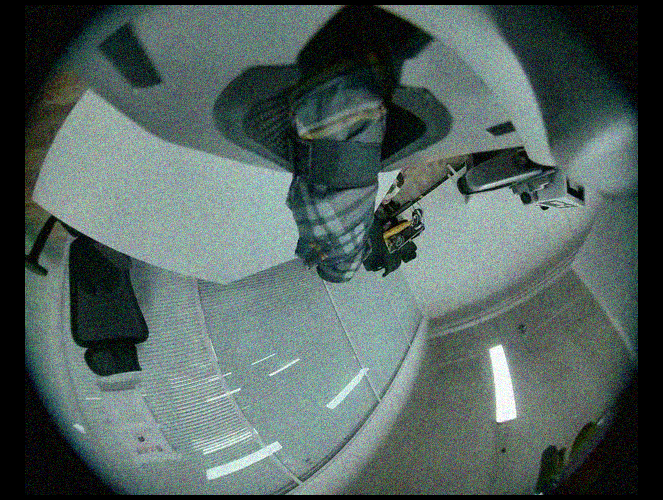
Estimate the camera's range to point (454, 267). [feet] 7.3 ft
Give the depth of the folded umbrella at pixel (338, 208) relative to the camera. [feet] 0.3 ft
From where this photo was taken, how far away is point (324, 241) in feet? 0.3 ft
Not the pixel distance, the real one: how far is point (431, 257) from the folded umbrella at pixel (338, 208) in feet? 10.3 ft
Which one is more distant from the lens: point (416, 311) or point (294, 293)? point (416, 311)
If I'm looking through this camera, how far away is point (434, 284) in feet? 8.0 ft
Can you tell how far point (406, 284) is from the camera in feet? 8.7 ft
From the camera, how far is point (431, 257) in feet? 8.2 ft
